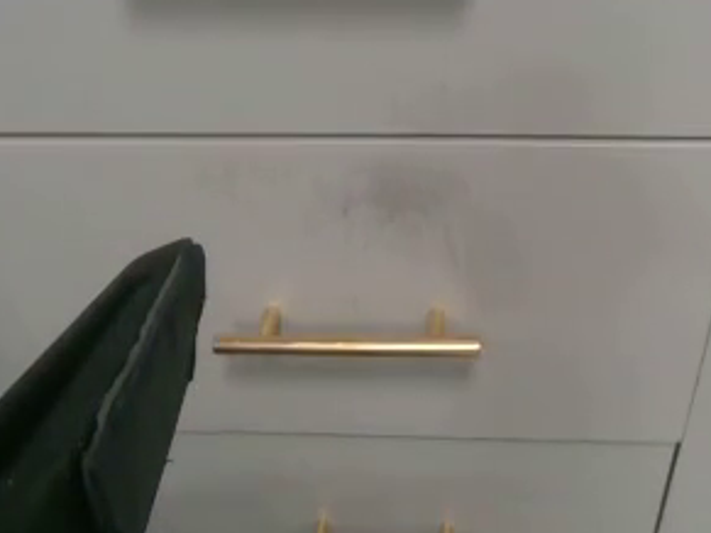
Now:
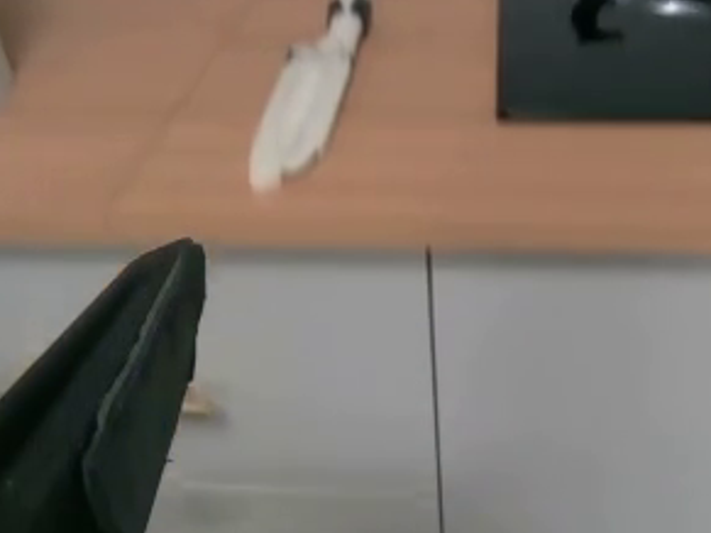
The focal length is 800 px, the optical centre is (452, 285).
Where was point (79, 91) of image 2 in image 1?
out of view
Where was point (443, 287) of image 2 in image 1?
out of view
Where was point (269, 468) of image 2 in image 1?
[458, 184]
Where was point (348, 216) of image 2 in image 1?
out of view
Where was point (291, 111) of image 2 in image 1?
out of view
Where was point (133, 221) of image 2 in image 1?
out of view
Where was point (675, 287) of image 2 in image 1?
out of view
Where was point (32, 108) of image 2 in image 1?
out of view
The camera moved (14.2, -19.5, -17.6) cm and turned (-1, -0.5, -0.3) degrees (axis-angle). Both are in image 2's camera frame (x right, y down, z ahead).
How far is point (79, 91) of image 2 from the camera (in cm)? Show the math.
Match in image 1: out of view, so can't triangulate
Depth ≈ 51.5 cm
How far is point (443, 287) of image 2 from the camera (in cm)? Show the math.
Match in image 1: out of view, so can't triangulate
Depth ≈ 45.4 cm
